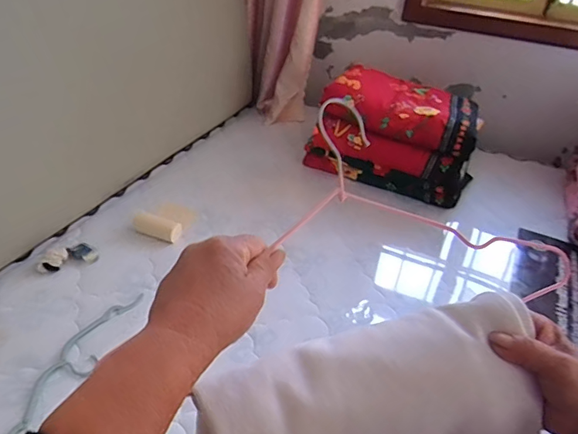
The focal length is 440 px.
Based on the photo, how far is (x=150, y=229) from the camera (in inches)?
47.37

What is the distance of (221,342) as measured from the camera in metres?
0.258

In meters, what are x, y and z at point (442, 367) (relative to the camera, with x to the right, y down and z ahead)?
(0.110, 0.107, 0.318)

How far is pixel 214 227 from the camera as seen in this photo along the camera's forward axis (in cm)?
131.8

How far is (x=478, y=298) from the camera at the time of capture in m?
0.353

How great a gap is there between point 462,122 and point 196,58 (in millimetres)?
890

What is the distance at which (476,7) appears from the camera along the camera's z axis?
5.113 ft

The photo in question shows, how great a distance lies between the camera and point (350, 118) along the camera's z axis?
1.385 m

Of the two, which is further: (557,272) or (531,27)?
(531,27)

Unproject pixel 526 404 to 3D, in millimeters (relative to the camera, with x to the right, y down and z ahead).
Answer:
(178, 140, 332)

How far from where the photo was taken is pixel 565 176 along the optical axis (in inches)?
64.70

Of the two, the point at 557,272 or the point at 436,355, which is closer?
the point at 436,355

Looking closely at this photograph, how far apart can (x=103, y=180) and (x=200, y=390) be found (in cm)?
112.5

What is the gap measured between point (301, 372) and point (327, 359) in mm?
22

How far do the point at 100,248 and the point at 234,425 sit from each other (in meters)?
0.979

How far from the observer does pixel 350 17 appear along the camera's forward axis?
169.2 centimetres

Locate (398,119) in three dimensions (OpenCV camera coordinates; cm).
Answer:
(33.6, -29.8, 136.4)

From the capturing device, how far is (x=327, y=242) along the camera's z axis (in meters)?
1.241

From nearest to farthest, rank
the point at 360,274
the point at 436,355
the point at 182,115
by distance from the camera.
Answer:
1. the point at 436,355
2. the point at 360,274
3. the point at 182,115

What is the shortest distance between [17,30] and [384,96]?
0.991 meters

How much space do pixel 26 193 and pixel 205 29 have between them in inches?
31.09

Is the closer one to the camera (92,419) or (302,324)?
(92,419)

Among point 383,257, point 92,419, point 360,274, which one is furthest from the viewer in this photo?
point 383,257
